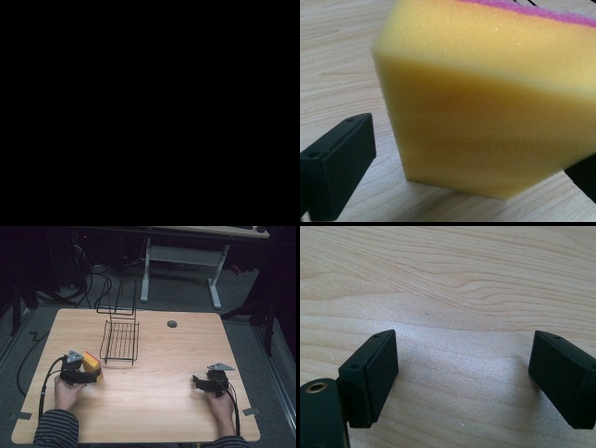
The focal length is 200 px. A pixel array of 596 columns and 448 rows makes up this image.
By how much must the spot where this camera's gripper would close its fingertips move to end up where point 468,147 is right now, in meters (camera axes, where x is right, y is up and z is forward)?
(0.001, -0.007, -0.034)

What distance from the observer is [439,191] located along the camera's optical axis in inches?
5.26

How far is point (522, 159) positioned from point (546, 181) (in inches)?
3.28

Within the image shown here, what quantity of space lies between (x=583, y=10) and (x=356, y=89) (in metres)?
0.312

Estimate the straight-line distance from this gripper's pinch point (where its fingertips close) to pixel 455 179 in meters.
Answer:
0.031

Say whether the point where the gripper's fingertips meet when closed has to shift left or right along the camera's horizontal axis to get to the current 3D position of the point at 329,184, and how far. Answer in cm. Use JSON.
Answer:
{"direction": "left", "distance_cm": 4.3}

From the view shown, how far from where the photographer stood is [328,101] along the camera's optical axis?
161mm

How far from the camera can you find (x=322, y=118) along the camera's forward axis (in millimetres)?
153

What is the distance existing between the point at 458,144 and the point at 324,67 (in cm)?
16.2

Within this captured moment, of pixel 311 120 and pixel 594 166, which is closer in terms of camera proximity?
pixel 594 166

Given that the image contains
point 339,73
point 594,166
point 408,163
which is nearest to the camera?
point 594,166

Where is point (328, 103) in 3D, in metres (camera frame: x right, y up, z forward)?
(-0.097, 0.006, 0.160)

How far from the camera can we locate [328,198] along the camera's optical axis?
0.199ft

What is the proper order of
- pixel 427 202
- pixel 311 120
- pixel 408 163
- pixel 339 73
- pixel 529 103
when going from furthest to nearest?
1. pixel 339 73
2. pixel 311 120
3. pixel 427 202
4. pixel 408 163
5. pixel 529 103

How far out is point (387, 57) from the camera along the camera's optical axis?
1.91 inches

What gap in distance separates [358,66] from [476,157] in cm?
15.0

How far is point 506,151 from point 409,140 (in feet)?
0.128

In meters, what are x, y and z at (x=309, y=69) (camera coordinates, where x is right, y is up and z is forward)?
(-0.124, 0.037, 0.176)

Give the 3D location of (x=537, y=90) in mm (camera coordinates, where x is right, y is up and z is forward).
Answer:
(22, 5, 49)

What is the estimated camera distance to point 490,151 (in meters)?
0.079

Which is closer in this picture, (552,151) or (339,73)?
(552,151)

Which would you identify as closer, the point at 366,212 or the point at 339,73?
the point at 366,212

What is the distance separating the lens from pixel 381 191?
0.130 metres

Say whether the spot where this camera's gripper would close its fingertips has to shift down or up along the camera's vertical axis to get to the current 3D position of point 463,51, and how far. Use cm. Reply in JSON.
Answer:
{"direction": "up", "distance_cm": 2.2}

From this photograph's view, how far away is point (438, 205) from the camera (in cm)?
12.9

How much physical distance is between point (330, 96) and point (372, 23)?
4.03 inches

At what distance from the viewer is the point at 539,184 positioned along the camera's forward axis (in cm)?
14.4
